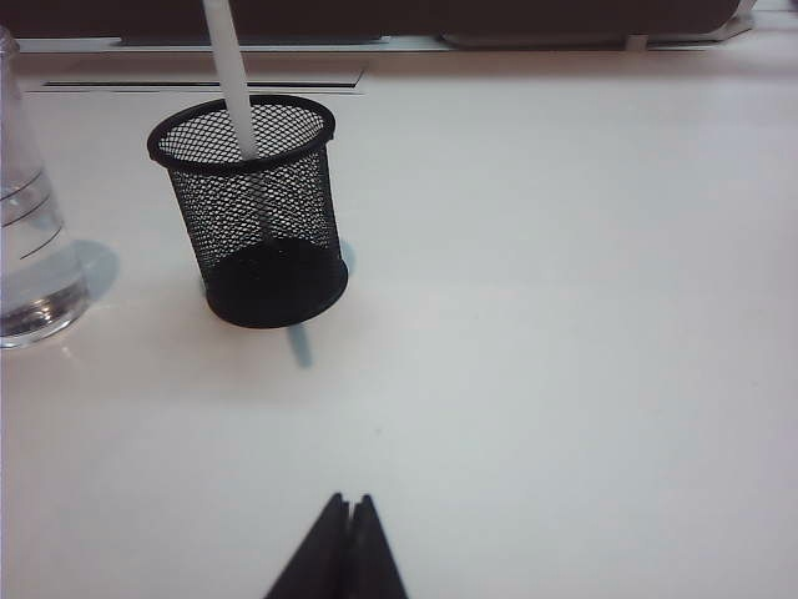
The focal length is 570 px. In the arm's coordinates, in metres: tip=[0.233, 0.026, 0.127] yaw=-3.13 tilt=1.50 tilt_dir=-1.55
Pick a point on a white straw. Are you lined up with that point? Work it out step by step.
White straw: pixel (228, 61)
Where the gripper would land, going straight down: below the picture
Error right in the picture: about -0.075 m
Error up in the picture: about 0.209 m
Picture right, in the arm's axes = (cos(yaw), sin(yaw)) = (cos(-3.13), sin(-3.13)) = (-1.000, -0.012)
Picture up, in the arm's axes = (-sin(yaw), cos(yaw)) = (0.012, -1.000)
Move = error right * picture right + error up * picture up = -0.075 * (-1.000, -0.012) + 0.209 * (0.012, -1.000) = (0.078, -0.208) m
New position = tip + move = (0.233, 0.026) + (0.078, -0.208) = (0.311, -0.182) m
Distance to move = sqrt(0.078^2 + (-0.208)^2) = 0.222 m
Lined up (within 0.02 m)? 0.222 >= 0.02, so no
